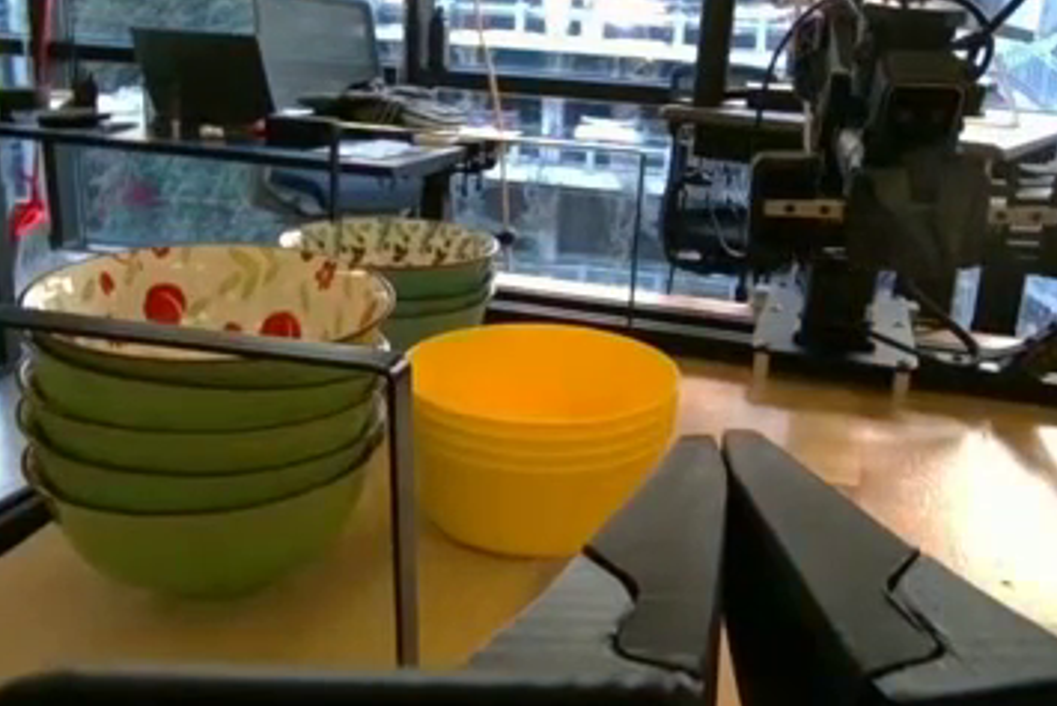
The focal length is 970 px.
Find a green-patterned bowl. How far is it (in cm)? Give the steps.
Pixel: (117, 400)
Edges: (38, 385), (340, 409)
Apparent size = √((340 − 38)² + (409 − 385)²) = 303 px
Physical size ≈ 9.3 cm
Depth = focal length × physical size ÷ apparent size = 970 × 9.3 ÷ 303 = 29.8 cm
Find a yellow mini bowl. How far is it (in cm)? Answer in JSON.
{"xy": [546, 379], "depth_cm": 45.8}
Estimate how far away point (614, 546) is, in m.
0.076
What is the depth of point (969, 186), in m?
0.550
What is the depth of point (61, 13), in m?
3.510
